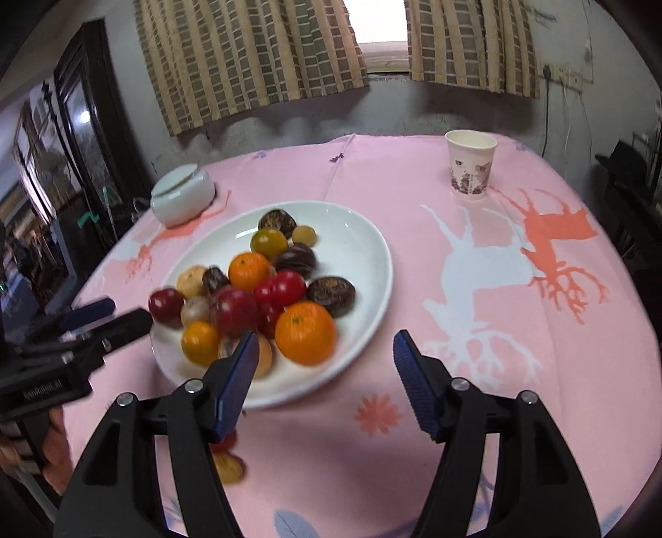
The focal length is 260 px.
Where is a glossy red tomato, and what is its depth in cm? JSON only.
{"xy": [288, 290], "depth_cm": 20.3}
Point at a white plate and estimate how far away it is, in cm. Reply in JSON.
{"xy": [350, 249], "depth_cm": 27.2}
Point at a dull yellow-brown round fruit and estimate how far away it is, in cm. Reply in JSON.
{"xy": [189, 282], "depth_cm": 24.4}
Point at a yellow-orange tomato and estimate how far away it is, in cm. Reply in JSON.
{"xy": [201, 340], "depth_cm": 18.8}
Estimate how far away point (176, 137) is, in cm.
101.7
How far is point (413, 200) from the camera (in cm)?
32.0
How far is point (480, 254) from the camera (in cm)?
23.5
